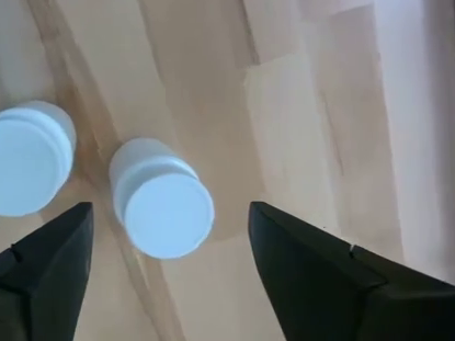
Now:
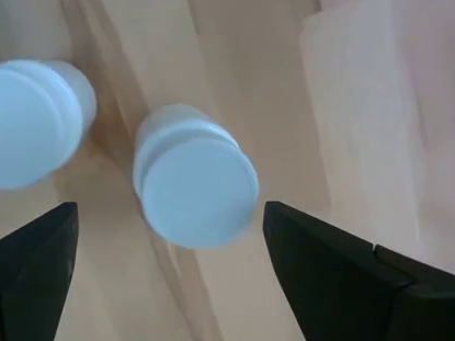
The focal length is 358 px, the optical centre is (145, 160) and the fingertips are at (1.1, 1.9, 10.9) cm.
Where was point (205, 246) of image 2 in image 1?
[174, 257]
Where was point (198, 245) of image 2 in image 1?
[170, 256]
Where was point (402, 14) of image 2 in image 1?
[320, 67]
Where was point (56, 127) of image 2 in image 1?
[57, 165]
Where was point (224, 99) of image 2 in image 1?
[183, 131]
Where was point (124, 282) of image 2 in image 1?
[99, 293]
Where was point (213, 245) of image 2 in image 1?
[180, 256]
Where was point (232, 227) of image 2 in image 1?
[194, 242]
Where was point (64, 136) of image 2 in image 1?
[62, 172]
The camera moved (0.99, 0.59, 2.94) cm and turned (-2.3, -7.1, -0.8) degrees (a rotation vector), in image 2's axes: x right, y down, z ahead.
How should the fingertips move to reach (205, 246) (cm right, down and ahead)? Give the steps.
Match in image 1: (174, 257)
Lens distortion: small
Without the rotation = (174, 257) rotated by (2.3, 7.1, 0.8) degrees = (218, 244)
Disparity in x = 218 - 205 = 13 px
Pixels from centre = 218 - 145 = 73 px
Depth = (focal length · move right - pixels from centre · move ahead) / disparity = (358 · 0.99 - 73 · 2.94) / 13 = (354.42 - 214.62) / 13 = 139.8 / 13 = 10.8 cm
Right of the camera = (x - centre x) · depth / focal length = (205 - 145) · 10.8 / 358 = 1.8 cm
Down from the camera = (y - centre y) · depth / focal length = (246 - 160) · 10.8 / 358 = 2.6 cm
From the fingertips = (right, down, depth) - fingertips = (1.8, 2.6, 10.8) - (1.1, 1.9, 10.9) = (0.7, 0.7, -0.1) cm
Is that point where the fingertips would close? yes
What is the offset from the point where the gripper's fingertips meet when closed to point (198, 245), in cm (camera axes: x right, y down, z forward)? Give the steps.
Match in image 1: (170, 256)
Lens distortion: small
Without the rotation = (170, 256) rotated by (2.3, 7.1, 0.8) degrees = (213, 243)
Disparity in x = 213 - 198 = 15 px
Pixels from centre = 213 - 145 = 68 px
Depth = (focal length · move right - pixels from centre · move ahead) / disparity = (358 · 0.99 - 68 · 2.94) / 15 = (354.42 - 199.92) / 15 = 154.5 / 15 = 10.3 cm
Right of the camera = (x - centre x) · depth / focal length = (198 - 145) · 10.3 / 358 = 1.5 cm
Down from the camera = (y - centre y) · depth / focal length = (245 - 160) · 10.3 / 358 = 2.4 cm
From the fingertips = (right, down, depth) - fingertips = (1.5, 2.4, 10.3) - (1.1, 1.9, 10.9) = (0.4, 0.5, -0.6) cm
Is that point where the fingertips would close? yes
